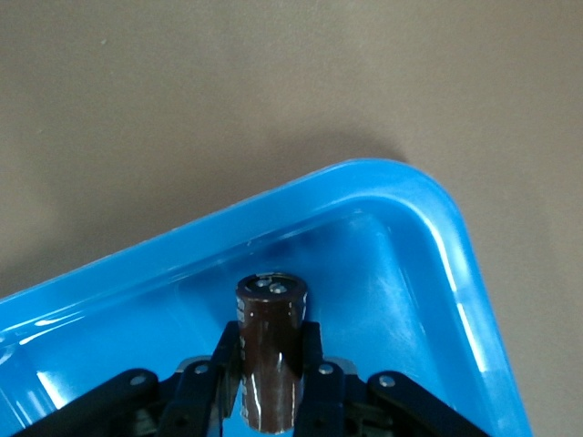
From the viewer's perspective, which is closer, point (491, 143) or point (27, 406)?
point (491, 143)

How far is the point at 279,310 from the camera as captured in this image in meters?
0.135

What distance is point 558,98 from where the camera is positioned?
0.141 metres

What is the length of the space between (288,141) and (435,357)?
0.119 m

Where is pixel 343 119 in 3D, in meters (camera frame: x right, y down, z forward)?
(0.021, -0.043, 0.148)

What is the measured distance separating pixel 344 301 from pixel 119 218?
0.364ft

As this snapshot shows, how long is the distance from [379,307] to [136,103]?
0.462 feet

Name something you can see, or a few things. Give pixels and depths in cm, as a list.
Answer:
- tray floor [400, 283]: 15.9 cm
- dark brown capacitor [271, 346]: 13.8 cm

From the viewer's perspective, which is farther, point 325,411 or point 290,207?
point 290,207

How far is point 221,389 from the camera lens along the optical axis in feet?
0.389

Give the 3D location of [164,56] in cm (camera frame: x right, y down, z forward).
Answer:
(-5.4, -6.9, 14.7)

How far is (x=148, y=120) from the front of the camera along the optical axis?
0.153 m

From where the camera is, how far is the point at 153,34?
5.71 inches

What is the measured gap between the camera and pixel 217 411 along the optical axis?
10.4cm

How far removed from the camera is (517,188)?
0.489ft

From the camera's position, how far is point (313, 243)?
0.515 feet

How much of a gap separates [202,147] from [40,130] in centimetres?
7.4

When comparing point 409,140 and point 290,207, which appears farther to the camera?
point 409,140
